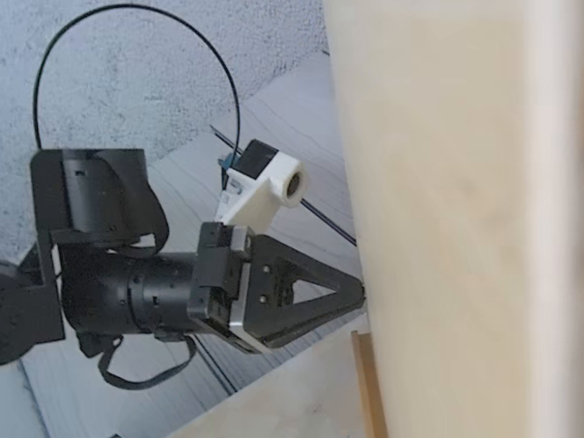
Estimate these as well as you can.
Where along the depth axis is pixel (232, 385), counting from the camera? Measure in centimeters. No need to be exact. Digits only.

69

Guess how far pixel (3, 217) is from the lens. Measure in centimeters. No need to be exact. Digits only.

75

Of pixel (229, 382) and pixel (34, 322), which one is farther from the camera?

pixel (229, 382)

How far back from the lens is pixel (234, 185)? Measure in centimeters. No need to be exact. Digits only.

44

